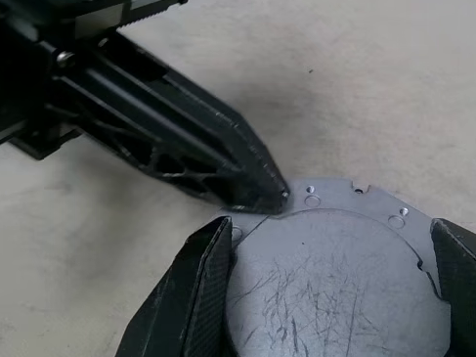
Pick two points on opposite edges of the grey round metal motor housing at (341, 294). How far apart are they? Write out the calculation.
True span ~ 5.1 cm
Opposite edges: (227, 294), (437, 294)
Span in pixels = 437 - 227 = 210 px
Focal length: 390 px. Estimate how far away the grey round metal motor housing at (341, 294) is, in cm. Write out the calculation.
Depth = focal length * true span / span in pixels = 390 * 5.1 / 210 = 9.5 cm
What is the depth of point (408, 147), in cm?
17.8
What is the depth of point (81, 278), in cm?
12.4
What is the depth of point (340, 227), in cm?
10.6
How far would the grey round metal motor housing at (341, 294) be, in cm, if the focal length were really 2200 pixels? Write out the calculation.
Depth = focal length * true span / span in pixels = 2200 * 5.1 / 210 = 53.4 cm
